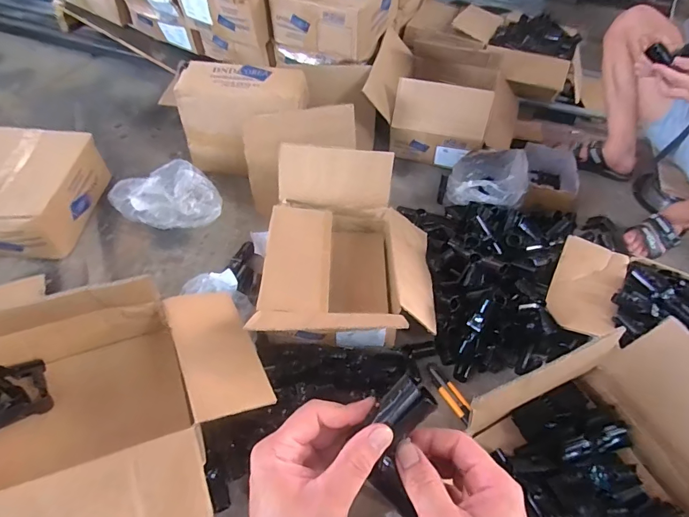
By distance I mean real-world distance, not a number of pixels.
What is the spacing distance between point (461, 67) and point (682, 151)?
68.5cm

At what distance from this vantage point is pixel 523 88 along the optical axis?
1.39 metres

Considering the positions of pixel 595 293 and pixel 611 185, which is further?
pixel 611 185

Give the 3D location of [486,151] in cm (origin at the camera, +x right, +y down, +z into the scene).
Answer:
(40.7, -30.7, 122.1)

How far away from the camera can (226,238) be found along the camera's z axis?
1099mm

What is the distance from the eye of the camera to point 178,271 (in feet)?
3.35

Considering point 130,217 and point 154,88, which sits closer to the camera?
point 130,217

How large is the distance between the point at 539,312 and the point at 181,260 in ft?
2.71

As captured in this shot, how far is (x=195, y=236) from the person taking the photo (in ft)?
3.59

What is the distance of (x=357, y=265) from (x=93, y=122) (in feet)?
3.40

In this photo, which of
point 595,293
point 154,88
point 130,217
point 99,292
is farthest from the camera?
point 154,88

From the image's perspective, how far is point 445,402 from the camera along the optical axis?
0.85 metres

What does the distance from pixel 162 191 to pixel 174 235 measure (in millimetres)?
112

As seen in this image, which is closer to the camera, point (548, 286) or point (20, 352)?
point (20, 352)

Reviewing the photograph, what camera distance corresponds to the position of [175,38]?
4.776 feet

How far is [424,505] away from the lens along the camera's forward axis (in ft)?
0.93

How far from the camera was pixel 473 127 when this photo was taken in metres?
1.22

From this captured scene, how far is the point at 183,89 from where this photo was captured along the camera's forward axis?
1.05 metres

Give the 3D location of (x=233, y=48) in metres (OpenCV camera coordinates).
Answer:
(-0.349, -0.659, 1.342)

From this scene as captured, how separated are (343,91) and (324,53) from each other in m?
0.12

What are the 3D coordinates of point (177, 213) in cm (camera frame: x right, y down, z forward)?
(-42.5, -11.5, 108.4)

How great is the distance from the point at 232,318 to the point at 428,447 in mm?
549

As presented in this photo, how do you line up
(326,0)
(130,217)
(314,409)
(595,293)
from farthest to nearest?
1. (326,0)
2. (130,217)
3. (595,293)
4. (314,409)
